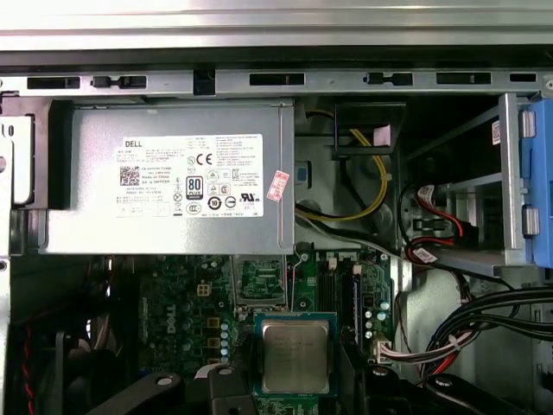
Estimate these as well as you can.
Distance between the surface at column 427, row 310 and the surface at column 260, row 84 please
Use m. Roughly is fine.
My estimate is 0.27m.
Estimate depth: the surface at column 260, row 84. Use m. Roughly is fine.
Estimated at 0.17m.
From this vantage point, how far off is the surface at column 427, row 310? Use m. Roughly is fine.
Approximately 0.33m.
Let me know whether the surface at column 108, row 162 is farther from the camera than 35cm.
no
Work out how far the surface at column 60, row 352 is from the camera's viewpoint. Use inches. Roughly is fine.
Depth: 7in.
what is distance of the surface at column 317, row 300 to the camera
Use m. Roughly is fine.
Approximately 0.31m.
